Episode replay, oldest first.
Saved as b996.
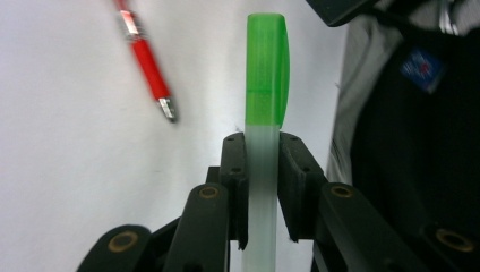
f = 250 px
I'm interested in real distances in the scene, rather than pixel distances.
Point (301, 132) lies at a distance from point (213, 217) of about 12.7cm.
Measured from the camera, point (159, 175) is 15.7cm away.
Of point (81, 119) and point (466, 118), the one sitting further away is point (466, 118).
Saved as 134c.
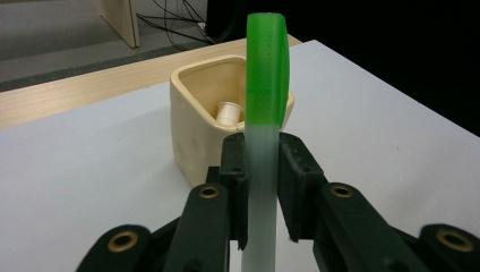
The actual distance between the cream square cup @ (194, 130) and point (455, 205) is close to 33.2cm.
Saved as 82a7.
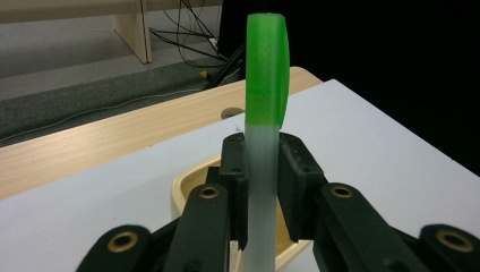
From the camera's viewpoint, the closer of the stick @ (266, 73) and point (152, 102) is the stick @ (266, 73).
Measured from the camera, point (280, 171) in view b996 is 9.2cm away.
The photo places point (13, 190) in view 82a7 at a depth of 26.9cm.
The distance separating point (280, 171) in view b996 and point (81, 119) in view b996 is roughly 13.0cm.
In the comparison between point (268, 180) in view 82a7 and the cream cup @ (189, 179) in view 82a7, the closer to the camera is point (268, 180) in view 82a7.
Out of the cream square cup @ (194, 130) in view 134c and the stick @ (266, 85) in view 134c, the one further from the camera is the cream square cup.
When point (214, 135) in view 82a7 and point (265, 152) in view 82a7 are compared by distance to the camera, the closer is point (265, 152) in view 82a7.
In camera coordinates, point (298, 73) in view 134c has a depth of 45.2cm.
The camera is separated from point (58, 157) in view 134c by 25.4cm.
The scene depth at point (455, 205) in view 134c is 30.0cm.
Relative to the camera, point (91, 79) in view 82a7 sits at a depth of 149.2cm.
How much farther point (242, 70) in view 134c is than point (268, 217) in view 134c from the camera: 14.7cm.
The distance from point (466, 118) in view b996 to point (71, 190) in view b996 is 36.0cm.
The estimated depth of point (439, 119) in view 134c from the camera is 42.5cm.
